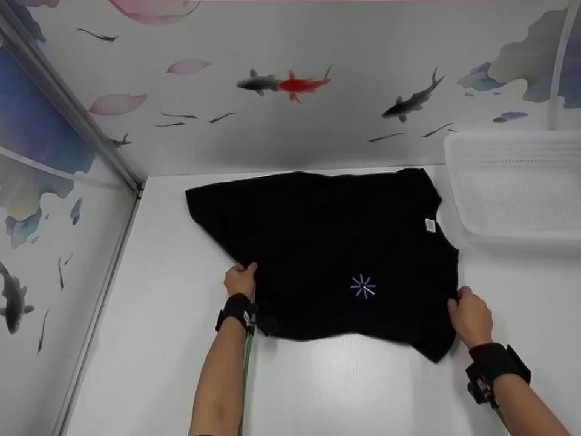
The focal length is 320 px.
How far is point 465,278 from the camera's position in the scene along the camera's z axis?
26.75 inches

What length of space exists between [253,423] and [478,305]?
0.446 meters

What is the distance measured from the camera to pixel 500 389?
1.484 ft

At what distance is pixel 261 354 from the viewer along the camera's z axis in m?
0.636

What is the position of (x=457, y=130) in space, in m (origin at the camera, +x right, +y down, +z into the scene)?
(0.376, -0.198, 0.742)

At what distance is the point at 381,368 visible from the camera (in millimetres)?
600

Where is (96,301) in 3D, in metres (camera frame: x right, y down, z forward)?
(-0.474, 0.204, 0.765)

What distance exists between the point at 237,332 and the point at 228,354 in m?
0.054

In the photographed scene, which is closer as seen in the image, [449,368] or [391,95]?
[449,368]

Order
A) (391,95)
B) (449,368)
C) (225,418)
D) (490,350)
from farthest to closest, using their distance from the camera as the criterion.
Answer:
(391,95) > (449,368) > (490,350) > (225,418)

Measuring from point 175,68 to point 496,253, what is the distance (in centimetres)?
76.3

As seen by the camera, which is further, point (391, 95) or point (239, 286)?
point (391, 95)

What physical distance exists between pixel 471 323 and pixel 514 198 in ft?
1.195

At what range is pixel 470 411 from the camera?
0.561 m

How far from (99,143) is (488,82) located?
0.869 m

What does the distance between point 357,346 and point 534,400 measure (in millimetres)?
273

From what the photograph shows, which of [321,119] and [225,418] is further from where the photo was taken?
[321,119]

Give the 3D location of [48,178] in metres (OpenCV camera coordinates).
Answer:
(-0.498, -0.081, 0.643)

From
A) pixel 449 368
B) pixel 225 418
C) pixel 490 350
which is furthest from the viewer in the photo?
pixel 449 368

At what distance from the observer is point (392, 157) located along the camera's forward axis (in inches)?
31.63

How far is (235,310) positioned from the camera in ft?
1.790

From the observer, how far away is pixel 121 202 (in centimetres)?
88.7

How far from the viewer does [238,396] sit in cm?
41.4
